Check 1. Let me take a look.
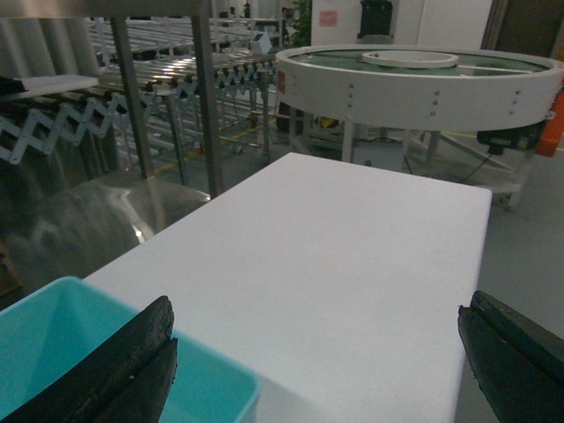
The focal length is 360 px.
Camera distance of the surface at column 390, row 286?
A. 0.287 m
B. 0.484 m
B. 0.484 m
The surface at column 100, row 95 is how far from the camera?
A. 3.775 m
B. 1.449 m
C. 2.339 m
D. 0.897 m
B. 1.449 m
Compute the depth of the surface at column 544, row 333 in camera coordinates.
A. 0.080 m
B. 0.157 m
A. 0.080 m
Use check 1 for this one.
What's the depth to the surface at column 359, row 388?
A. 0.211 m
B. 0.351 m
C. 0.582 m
B. 0.351 m
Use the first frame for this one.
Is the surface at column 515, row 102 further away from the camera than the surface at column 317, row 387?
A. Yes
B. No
A. Yes
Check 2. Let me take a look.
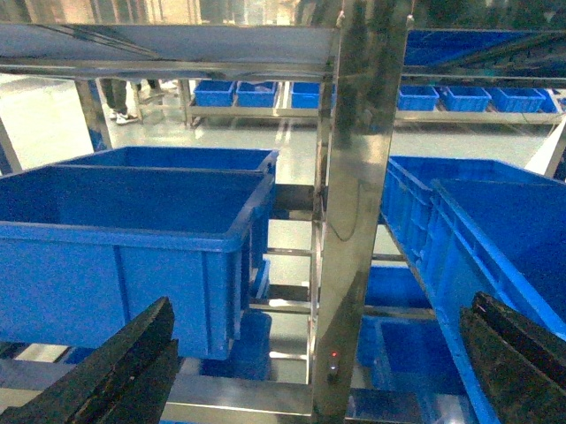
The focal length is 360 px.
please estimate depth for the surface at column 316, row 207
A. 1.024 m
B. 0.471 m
A. 1.024 m
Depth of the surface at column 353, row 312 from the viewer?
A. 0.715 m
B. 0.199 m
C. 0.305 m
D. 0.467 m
C. 0.305 m
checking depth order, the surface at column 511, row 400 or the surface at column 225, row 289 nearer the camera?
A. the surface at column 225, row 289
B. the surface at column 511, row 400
B. the surface at column 511, row 400
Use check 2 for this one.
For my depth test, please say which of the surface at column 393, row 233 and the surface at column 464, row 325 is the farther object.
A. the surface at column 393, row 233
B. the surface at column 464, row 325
A. the surface at column 393, row 233
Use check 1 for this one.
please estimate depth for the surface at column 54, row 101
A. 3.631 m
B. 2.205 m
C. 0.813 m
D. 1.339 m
D. 1.339 m
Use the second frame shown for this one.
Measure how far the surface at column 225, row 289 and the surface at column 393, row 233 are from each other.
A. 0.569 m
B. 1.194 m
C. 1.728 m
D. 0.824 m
A. 0.569 m
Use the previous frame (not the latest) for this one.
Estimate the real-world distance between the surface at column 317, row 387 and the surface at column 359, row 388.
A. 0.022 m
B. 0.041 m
B. 0.041 m
